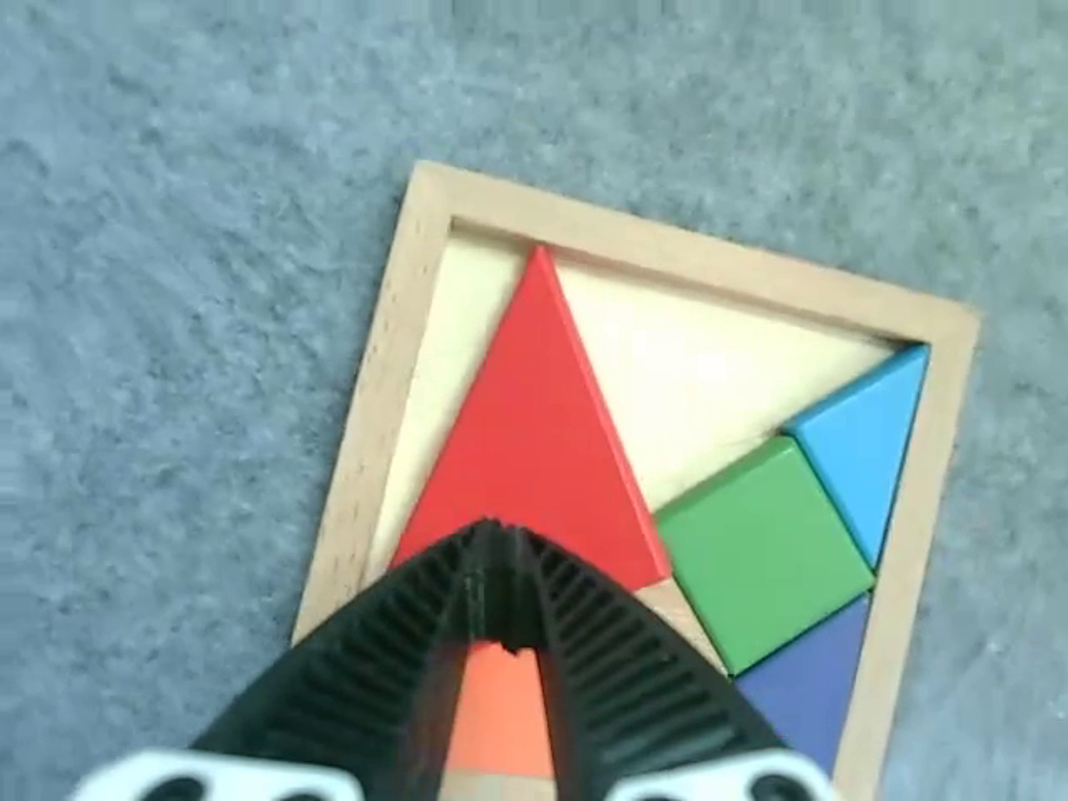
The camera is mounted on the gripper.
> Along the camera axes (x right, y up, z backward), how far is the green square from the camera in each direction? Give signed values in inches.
1.7, -1.3, -6.1
